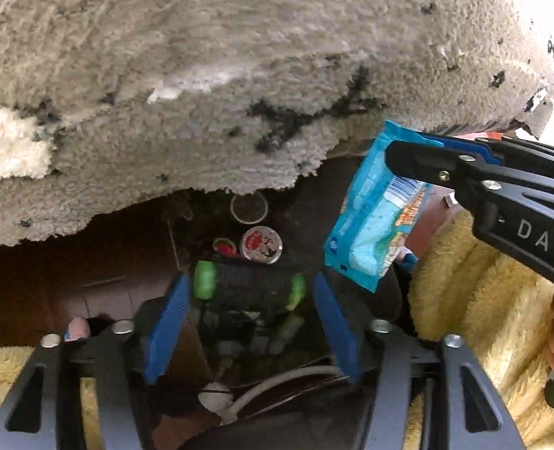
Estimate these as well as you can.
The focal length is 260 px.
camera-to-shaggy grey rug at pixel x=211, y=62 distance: 87 millimeters
